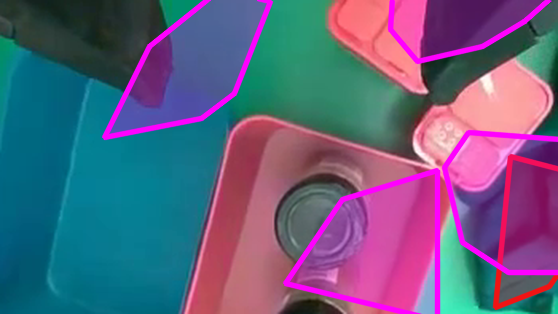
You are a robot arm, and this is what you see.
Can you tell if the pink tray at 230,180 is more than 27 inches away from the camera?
nope
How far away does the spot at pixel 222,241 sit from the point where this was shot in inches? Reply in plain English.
About 13.0 inches.
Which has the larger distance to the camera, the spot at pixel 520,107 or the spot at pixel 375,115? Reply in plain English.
The farther one is the spot at pixel 375,115.
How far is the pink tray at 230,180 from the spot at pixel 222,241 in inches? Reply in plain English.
Roughly 1.8 inches.
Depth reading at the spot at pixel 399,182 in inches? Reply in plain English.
The camera is 13.3 inches from the spot at pixel 399,182.
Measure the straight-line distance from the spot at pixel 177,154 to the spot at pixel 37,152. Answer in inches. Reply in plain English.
Estimated: 3.4 inches.
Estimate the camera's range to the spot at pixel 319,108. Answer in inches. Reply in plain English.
13.5 inches, roughly.
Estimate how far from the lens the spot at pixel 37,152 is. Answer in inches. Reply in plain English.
13.8 inches or so.
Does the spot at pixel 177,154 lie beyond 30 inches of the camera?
nope
